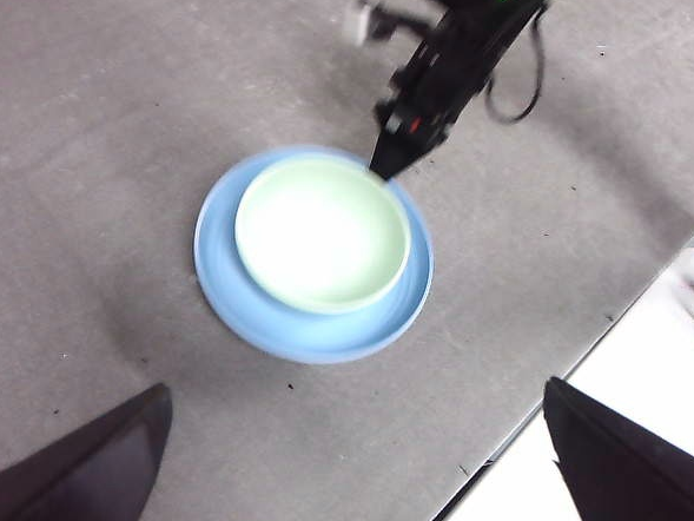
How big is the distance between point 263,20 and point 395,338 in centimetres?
46.7

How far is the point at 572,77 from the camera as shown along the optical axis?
27.87 inches

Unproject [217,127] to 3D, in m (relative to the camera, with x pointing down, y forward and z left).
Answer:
(-0.146, 0.595, 0.142)

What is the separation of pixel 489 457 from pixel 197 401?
0.246 m

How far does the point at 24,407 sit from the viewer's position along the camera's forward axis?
16.71 inches

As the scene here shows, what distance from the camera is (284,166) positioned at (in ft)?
1.498

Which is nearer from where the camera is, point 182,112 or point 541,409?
point 541,409

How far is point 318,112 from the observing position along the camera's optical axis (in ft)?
2.045

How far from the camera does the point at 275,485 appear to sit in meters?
0.415

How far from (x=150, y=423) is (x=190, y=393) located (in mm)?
352

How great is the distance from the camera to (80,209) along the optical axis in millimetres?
522

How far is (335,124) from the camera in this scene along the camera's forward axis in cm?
61.7

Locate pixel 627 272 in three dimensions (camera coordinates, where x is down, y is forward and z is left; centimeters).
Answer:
(1.3, 55.5, -29.3)

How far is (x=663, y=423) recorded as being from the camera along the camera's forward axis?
0.473 metres

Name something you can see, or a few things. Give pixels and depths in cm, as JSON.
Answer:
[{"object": "plate", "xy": [251, 308], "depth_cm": 44.8}, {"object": "bowl", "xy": [323, 231], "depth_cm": 46.6}]

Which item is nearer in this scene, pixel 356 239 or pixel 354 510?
pixel 354 510

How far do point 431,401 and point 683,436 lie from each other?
0.229 m

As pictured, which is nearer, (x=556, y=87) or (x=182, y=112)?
(x=182, y=112)
